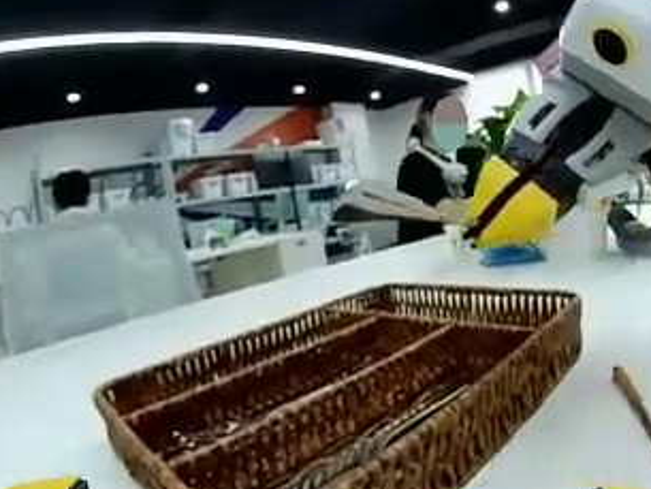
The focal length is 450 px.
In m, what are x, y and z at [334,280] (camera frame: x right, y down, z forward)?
(0.018, 0.076, 0.944)

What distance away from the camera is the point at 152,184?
512.6 cm

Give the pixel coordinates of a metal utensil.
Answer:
(398,206)

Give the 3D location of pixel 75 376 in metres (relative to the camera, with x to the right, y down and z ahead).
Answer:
(-0.337, 0.171, 0.522)

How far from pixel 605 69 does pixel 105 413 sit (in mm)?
379

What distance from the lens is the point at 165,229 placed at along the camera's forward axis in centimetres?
102.3

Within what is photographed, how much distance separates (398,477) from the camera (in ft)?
0.581

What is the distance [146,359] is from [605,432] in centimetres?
53.4

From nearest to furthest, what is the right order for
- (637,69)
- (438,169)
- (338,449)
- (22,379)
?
(637,69) → (338,449) → (22,379) → (438,169)

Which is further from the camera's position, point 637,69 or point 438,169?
point 438,169

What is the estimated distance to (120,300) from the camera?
911 mm

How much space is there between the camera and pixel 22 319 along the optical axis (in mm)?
779

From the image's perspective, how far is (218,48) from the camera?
4.361 metres

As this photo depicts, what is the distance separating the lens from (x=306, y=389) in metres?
0.354

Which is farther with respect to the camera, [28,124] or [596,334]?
[28,124]

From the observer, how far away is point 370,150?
6238mm

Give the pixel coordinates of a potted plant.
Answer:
(500, 127)

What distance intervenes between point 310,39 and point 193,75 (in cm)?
152.2

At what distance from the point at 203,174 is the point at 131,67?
1665 millimetres
